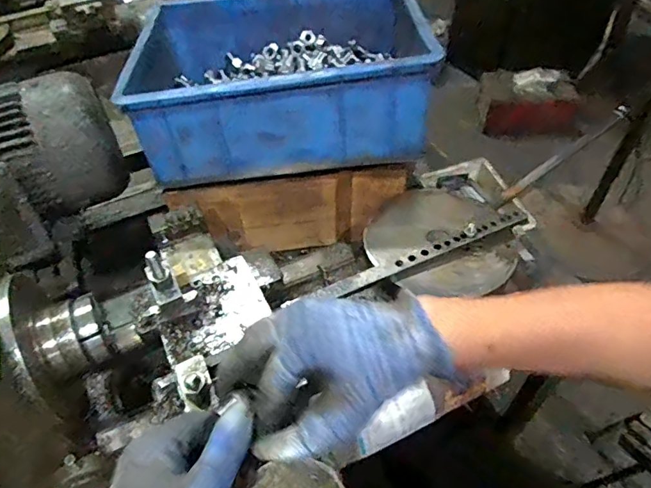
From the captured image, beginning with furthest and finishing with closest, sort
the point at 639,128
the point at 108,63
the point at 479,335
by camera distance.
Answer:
the point at 639,128 → the point at 108,63 → the point at 479,335

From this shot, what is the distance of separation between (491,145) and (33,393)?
2.196m

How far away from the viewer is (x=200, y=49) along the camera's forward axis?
0.814 meters

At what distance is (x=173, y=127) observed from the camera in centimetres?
60.6

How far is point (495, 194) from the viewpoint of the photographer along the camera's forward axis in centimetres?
87.2

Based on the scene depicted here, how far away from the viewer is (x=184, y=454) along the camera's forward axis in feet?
0.880

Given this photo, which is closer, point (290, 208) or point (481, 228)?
point (481, 228)

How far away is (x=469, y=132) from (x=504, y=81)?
248 mm

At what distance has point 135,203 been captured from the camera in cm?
89.2

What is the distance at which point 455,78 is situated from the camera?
245.1 cm

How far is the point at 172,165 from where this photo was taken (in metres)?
0.645

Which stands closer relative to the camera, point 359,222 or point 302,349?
point 302,349

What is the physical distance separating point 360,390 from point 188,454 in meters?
0.106

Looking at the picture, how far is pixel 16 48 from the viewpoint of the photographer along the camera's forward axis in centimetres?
112.5

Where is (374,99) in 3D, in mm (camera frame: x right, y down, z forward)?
(60, -177, 604)

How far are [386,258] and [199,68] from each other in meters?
0.495

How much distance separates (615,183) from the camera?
182.6 centimetres

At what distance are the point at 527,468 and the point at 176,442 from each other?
1.954ft

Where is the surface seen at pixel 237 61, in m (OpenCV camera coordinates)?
(-0.144, -0.297, 0.788)

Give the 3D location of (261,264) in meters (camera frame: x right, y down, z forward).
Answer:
(-0.082, 0.026, 0.609)

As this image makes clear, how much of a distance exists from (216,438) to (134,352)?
352 mm

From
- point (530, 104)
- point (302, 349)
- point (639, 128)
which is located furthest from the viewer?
point (530, 104)

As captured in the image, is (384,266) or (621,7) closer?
(384,266)
